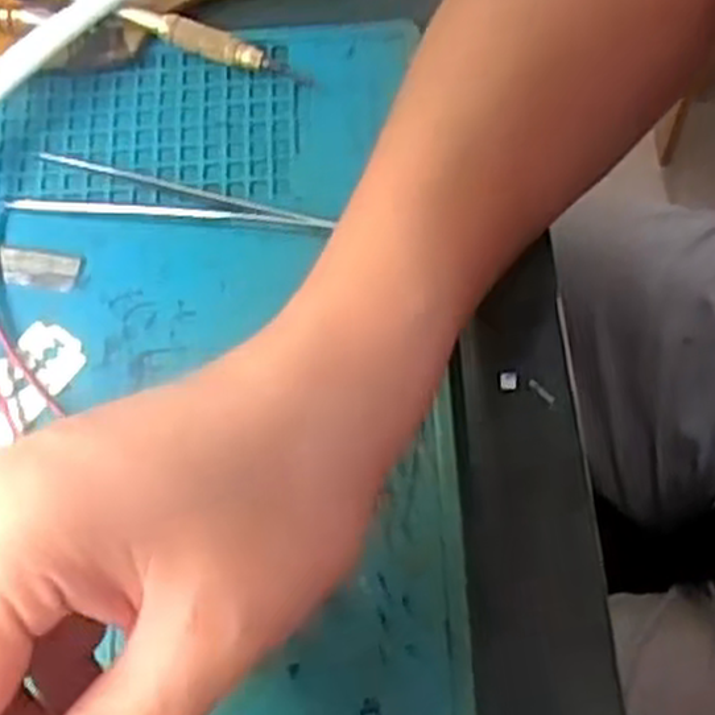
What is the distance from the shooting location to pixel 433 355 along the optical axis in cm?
24.1

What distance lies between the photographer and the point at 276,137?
36.1cm

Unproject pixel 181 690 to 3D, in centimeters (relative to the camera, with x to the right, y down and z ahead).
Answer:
(-3.4, 6.5, 20.4)

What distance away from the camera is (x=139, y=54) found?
1.234ft

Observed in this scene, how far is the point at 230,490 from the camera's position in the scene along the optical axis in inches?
8.17

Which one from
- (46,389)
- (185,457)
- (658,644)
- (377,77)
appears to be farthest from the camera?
(658,644)

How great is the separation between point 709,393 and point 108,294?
359 mm

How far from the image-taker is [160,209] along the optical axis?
13.67 inches

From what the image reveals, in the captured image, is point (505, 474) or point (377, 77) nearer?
point (505, 474)

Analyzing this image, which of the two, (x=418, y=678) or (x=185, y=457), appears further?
(x=418, y=678)

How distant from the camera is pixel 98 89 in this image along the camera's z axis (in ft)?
1.231

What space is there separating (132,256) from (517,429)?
5.41 inches

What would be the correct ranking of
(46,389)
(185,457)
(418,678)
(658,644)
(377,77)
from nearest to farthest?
(185,457)
(418,678)
(46,389)
(377,77)
(658,644)

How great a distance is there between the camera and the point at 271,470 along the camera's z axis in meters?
0.212

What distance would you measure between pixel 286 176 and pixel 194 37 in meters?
0.061

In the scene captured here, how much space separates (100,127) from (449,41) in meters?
0.137

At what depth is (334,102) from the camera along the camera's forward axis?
14.46 inches

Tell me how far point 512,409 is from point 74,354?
5.50 inches

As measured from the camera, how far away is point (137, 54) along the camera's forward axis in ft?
1.234

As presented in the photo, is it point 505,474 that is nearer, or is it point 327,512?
point 327,512

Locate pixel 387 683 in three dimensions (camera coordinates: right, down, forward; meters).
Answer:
(0.008, 0.091, 0.289)

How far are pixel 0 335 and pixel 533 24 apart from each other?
7.52 inches

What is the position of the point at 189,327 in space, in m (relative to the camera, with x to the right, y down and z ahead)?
(-0.054, -0.009, 0.336)
